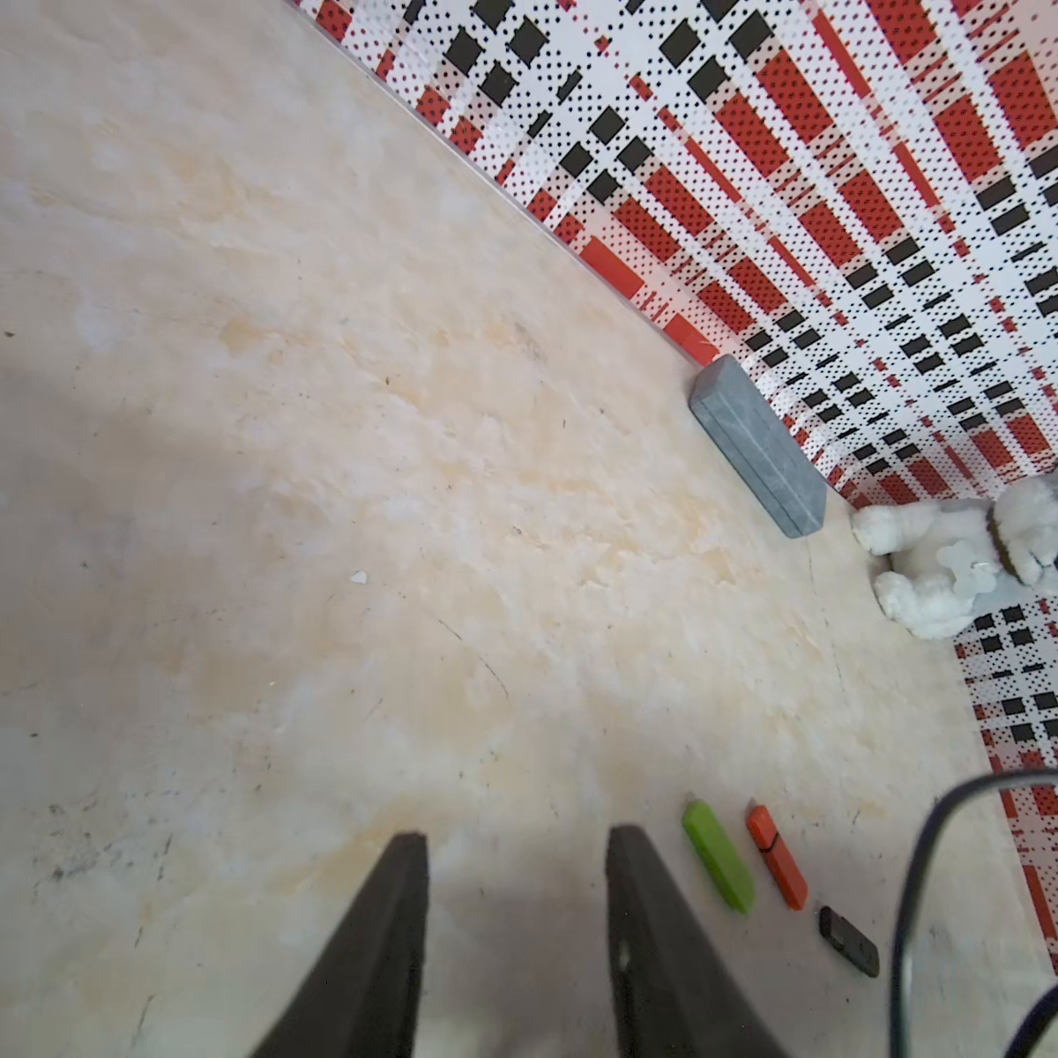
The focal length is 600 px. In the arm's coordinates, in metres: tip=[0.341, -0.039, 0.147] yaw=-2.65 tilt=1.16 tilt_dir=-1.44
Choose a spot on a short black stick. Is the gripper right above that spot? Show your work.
Short black stick: pixel (847, 942)
Spot straight below the gripper: (234, 888)
Offset right in the picture ≈ 0.375 m
Offset up in the picture ≈ -0.019 m
Picture right, in the arm's axes = (cos(yaw), sin(yaw)) = (cos(-2.65), sin(-2.65)) = (-0.882, -0.472)
Picture up, in the arm's axes = (-sin(yaw), cos(yaw)) = (0.472, -0.882)
Move = offset right × picture right + offset up × picture up = 0.375 × (-0.882, -0.472) + (-0.019) × (0.472, -0.882) = (-0.340, -0.160) m
New position = tip + move = (0.341, -0.039) + (-0.340, -0.160) = (0.001, -0.199) m
Length of the move = √((-0.340)² + (-0.160)²) = 0.376 m
Lined up (within 0.02 m)? 0.376 ≥ 0.02, so no
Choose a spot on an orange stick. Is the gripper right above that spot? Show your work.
Orange stick: pixel (776, 857)
Spot straight below the gripper: (234, 888)
Offset right in the picture ≈ 0.309 m
Offset up in the picture ≈ 0.023 m
Picture right, in the arm's axes = (cos(yaw), sin(yaw)) = (cos(-2.65), sin(-2.65)) = (-0.882, -0.472)
Picture up, in the arm's axes = (-sin(yaw), cos(yaw)) = (0.472, -0.882)
Move = offset right × picture right + offset up × picture up = 0.309 × (-0.882, -0.472) + 0.023 × (0.472, -0.882) = (-0.262, -0.166) m
New position = tip + move = (0.341, -0.039) + (-0.262, -0.166) = (0.079, -0.205) m
Length of the move = √((-0.262)² + (-0.166)²) = 0.310 m
Lined up (within 0.02 m)? 0.310 ≥ 0.02, so no
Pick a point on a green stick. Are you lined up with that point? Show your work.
Green stick: pixel (718, 857)
Spot straight below the gripper: (234, 888)
Offset right in the picture ≈ 0.250 m
Offset up in the picture ≈ 0.019 m
Picture right, in the arm's axes = (cos(yaw), sin(yaw)) = (cos(-2.65), sin(-2.65)) = (-0.882, -0.472)
Picture up, in the arm's axes = (-sin(yaw), cos(yaw)) = (0.472, -0.882)
Move = offset right × picture right + offset up × picture up = 0.250 × (-0.882, -0.472) + 0.019 × (0.472, -0.882) = (-0.212, -0.135) m
New position = tip + move = (0.341, -0.039) + (-0.212, -0.135) = (0.129, -0.174) m
Length of the move = √((-0.212)² + (-0.135)²) = 0.251 m
Lined up (within 0.02 m)? 0.251 ≥ 0.02, so no
